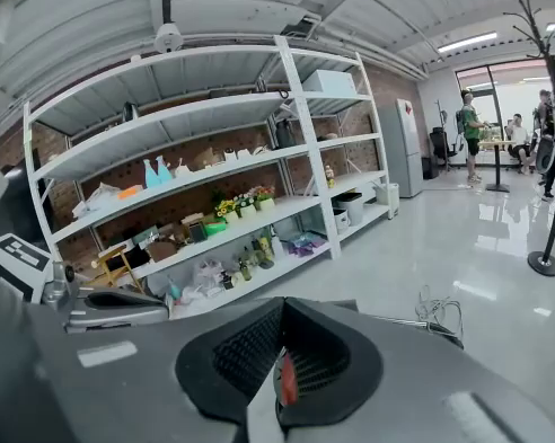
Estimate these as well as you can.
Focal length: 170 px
(1) Report the depth value at the surface at (315, 221). Use centimetres. No need to be exact.
Solution: 170 cm
(2) For the surface at (285, 148) and the surface at (161, 278), whose distance to the camera is larger?
Solution: the surface at (161, 278)
(3) Can you measure the surface at (329, 92) to the surface at (161, 278)? Use centimetres. No need to be exact.
Solution: 225 cm
(4) What's the distance from my viewpoint to the surface at (172, 298)? Use centimetres. No need to be exact.
Solution: 114 cm
(5) Compute the depth of the surface at (378, 80) in camera coordinates. Use centimetres. No need to be exact.
Solution: 231 cm
(6) which of the surface at (329, 92) and the surface at (199, 116) does the camera see from farther away
Solution: the surface at (329, 92)
(7) Kindly provide the distance between the surface at (199, 116) and the surface at (172, 298). Use centimetres. No need to be exact.
Solution: 130 cm
